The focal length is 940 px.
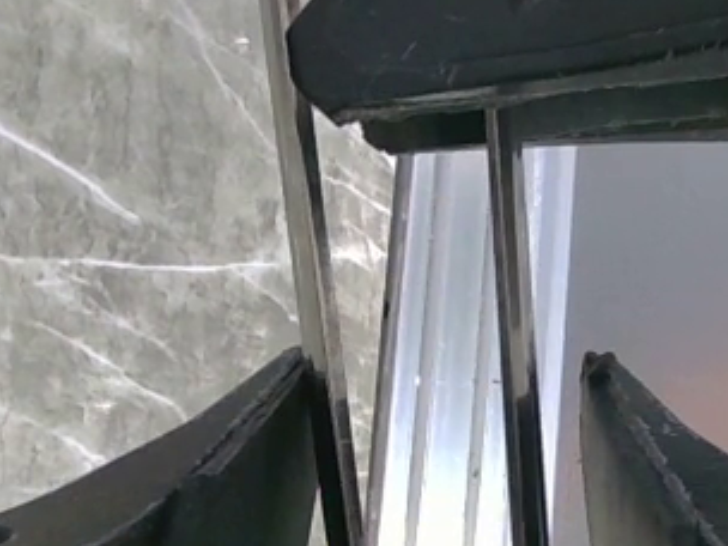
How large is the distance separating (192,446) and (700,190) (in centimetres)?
43.8

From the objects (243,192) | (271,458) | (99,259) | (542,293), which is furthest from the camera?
(542,293)

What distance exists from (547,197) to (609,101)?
0.315 meters

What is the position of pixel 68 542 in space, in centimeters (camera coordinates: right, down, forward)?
(-2.3, 2.2, 7.9)

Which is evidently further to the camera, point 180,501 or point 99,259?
point 99,259

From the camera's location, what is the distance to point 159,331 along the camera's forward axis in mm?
355

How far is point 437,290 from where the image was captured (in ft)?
1.346

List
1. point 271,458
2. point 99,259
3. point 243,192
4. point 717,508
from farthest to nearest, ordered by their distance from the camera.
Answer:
point 243,192 → point 99,259 → point 271,458 → point 717,508

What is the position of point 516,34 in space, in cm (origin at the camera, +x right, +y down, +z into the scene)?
(2.0, -3.1, 11.9)

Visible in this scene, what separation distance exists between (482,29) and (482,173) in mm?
308

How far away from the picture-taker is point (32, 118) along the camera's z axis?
342mm

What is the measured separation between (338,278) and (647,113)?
10.48 inches

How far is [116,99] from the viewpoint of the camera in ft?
1.167

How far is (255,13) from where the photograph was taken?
1.260 ft

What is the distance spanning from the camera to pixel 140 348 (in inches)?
13.84

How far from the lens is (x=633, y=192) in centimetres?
46.7

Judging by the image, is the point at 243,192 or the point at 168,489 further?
the point at 243,192

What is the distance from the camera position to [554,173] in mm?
444

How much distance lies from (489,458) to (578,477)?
0.170ft

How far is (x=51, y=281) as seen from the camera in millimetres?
340

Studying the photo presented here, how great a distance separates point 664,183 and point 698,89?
0.371 m

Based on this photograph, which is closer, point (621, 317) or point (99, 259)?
point (99, 259)

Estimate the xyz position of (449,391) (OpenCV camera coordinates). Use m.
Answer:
(0.038, 0.052, 0.408)
